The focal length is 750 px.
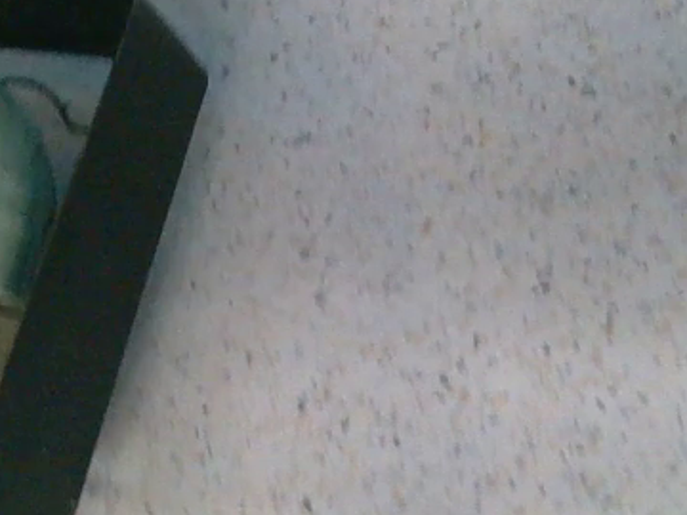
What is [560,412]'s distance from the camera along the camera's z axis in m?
0.223

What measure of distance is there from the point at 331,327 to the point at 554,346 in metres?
0.073

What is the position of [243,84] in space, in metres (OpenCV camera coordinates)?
(-0.039, -0.067, 0.291)

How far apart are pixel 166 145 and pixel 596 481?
0.178m

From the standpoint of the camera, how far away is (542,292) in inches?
9.26

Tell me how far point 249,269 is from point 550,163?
11.0cm

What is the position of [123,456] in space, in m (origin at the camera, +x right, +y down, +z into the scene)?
(-0.076, 0.069, 0.259)

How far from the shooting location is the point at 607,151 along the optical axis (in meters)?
0.243

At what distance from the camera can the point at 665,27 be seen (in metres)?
0.249

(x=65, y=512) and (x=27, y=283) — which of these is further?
(x=65, y=512)

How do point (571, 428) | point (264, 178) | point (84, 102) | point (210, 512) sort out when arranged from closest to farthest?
point (571, 428)
point (210, 512)
point (264, 178)
point (84, 102)

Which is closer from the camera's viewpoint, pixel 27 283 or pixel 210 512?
pixel 27 283

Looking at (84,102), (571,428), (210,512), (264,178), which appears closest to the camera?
(571,428)

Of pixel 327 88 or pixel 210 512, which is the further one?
pixel 327 88

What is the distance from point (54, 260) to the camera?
21.8 centimetres

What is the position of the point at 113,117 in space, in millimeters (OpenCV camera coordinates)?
(-71, -43, 232)

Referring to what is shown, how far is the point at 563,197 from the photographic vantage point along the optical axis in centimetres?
24.2

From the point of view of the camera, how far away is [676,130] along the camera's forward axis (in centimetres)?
23.8

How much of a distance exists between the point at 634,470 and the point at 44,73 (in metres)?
0.276

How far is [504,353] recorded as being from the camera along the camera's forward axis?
23.3 cm

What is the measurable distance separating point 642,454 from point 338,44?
0.178m

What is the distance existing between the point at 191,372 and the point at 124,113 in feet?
0.297

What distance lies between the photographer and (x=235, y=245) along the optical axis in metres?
0.271
